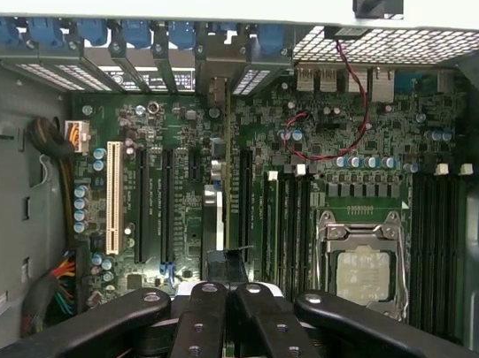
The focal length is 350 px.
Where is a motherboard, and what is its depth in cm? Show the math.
Pixel: (312, 179)
Endpoints: (75, 179), (458, 201)
Span in the image = sqrt((458 - 75)^2 + (201 - 179)^2) = 384 px
Actual span ≈ 31.1 cm
Distance = focal length * actual span / span in the image = 350 * 31.1 / 384 = 28.3 cm
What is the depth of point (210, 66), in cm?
17.9
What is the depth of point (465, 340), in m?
0.284
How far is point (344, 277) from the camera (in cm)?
27.7
